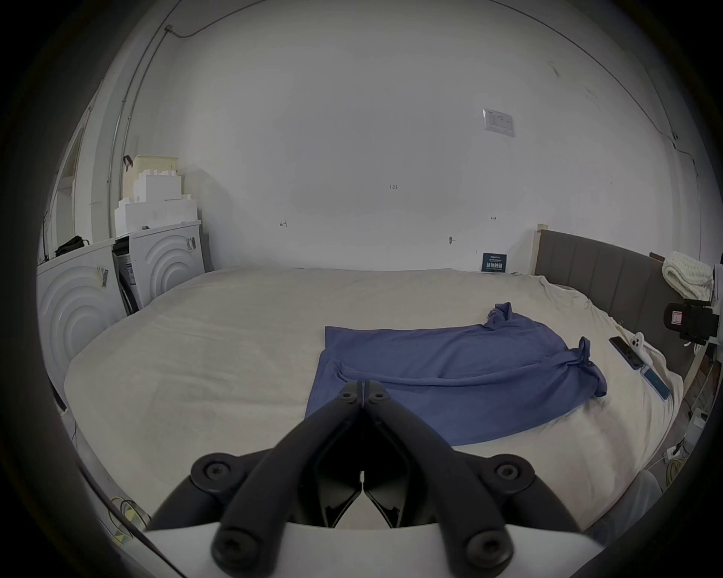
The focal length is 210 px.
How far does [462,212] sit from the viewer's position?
1.081 meters

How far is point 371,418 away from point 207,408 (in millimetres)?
365

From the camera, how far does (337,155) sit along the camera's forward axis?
3.388 feet

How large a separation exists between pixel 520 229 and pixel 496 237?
19.3 centimetres

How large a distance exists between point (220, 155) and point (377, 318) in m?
1.472

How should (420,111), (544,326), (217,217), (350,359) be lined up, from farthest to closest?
(217,217) > (420,111) > (544,326) > (350,359)

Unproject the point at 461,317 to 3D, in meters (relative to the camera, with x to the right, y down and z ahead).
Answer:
(0.303, 0.083, 0.601)

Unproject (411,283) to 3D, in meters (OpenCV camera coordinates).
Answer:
(0.217, -0.029, 0.918)

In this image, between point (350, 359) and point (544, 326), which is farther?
point (544, 326)

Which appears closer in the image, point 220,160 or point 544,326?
point 544,326

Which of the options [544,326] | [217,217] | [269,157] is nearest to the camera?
[544,326]

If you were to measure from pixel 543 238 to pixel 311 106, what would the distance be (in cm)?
157.8

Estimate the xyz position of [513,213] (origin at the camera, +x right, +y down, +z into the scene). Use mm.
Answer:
(921, -467, 1040)

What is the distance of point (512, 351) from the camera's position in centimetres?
41.8

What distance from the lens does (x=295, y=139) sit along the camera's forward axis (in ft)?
3.298

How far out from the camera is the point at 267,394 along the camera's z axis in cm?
32.5

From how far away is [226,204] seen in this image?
1.162 meters

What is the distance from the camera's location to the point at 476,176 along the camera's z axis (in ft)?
3.280

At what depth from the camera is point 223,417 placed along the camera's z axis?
0.854 ft

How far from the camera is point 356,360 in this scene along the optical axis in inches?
16.59

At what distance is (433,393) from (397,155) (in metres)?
1.140

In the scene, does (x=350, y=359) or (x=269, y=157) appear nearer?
(x=350, y=359)

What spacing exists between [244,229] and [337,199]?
0.634 m
